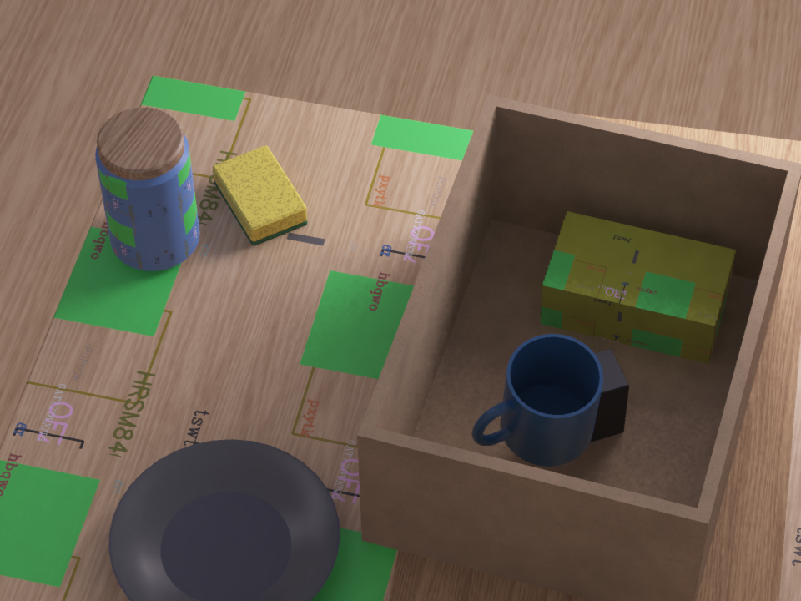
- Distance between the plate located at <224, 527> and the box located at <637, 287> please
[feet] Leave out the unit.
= 1.5
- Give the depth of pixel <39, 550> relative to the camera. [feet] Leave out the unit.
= 6.7
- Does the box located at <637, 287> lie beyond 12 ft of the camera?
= no
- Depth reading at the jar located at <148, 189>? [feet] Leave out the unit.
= 7.0
